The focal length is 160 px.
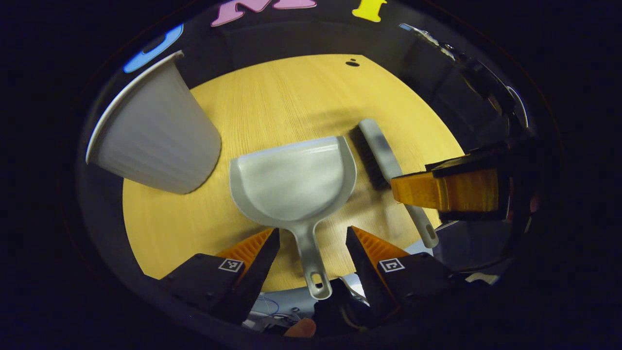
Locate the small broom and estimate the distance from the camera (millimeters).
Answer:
(384,155), 193 millimeters

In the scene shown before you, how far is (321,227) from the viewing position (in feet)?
0.668

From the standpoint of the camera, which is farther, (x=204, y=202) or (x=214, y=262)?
(x=204, y=202)

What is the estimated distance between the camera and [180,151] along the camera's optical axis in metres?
0.139

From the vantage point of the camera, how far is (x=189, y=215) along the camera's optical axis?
8.07 inches

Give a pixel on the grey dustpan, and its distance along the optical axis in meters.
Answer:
[294,186], 0.219 meters

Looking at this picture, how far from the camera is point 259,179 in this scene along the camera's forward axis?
221 mm

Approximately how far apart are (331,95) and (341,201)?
0.251m

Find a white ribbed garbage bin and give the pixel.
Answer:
(151, 135)

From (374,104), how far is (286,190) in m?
0.274

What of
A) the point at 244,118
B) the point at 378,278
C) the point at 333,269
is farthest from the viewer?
the point at 244,118

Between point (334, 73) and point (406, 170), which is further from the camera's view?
point (334, 73)

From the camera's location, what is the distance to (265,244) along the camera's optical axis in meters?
0.114

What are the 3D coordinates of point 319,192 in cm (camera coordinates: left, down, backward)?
(-1.3, 2.5, -21.8)

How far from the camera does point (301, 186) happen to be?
219 millimetres

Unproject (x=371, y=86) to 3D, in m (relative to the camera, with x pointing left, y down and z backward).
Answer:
(-0.153, -0.260, -0.307)

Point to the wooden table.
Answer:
[272, 97]

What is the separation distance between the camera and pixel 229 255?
0.286 ft

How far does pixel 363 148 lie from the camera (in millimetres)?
244

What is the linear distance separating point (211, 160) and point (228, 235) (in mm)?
135

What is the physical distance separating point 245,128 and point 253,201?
155mm
